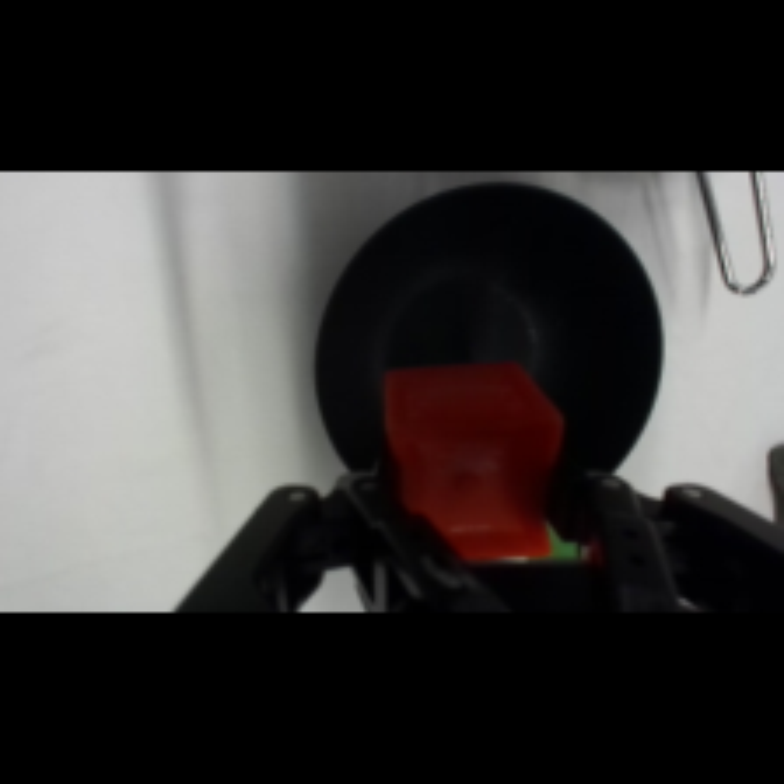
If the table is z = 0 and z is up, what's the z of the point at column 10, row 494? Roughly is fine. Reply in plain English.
Its height is 0 cm.
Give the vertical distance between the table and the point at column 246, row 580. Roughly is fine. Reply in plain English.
It's 19 cm up.
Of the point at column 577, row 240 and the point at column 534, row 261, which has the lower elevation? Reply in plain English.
The point at column 534, row 261 is lower.
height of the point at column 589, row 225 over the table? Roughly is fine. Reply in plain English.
It's 6 cm up.
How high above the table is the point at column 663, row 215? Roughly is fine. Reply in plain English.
Its height is 0 cm.
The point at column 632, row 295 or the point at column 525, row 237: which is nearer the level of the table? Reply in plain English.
It's the point at column 525, row 237.
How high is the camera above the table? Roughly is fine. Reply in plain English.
It's 27 cm up.
